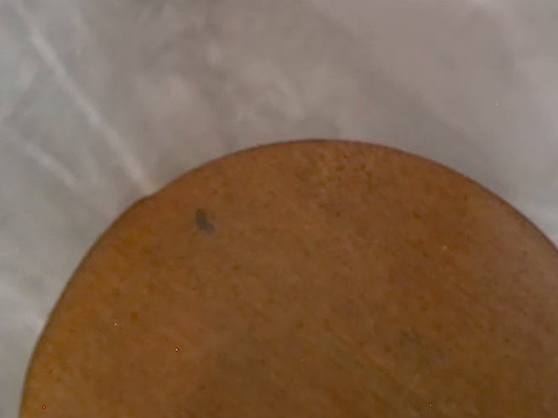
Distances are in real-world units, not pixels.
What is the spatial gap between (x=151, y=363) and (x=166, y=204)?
0.080 ft

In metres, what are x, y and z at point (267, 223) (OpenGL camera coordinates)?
(-0.001, -0.002, -0.094)

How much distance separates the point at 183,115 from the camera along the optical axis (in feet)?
0.39

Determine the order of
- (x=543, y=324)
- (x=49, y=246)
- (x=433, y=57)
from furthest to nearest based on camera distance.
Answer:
(x=49, y=246)
(x=433, y=57)
(x=543, y=324)

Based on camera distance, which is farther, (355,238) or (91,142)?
(91,142)

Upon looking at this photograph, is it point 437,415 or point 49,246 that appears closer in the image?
point 437,415

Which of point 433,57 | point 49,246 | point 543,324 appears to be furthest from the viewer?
point 49,246

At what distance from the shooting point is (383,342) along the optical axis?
88mm

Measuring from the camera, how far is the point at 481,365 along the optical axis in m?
0.08

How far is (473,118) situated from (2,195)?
9.5 cm

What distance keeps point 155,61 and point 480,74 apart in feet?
0.21

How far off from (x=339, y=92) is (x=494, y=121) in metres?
0.03

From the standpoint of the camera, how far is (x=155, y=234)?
0.10 m

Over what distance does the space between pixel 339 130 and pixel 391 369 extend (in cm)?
4.4

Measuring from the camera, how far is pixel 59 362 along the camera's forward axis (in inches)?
4.02

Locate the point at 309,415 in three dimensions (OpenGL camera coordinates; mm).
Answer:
(5, -31, -91)

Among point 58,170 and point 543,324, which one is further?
point 58,170

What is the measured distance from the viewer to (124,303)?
10.0cm

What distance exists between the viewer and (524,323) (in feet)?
0.27

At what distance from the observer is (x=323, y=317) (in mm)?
91

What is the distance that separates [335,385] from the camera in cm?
9.0

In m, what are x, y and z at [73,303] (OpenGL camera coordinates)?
(-0.032, -0.015, -0.102)

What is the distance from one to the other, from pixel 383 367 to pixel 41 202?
7.7 centimetres
